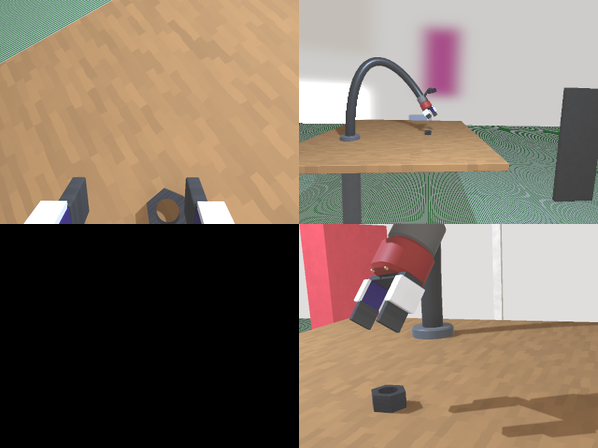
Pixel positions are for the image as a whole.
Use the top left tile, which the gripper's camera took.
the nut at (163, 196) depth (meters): 0.205
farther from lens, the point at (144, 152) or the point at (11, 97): point at (11, 97)
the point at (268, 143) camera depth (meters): 0.230
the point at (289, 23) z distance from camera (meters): 0.277
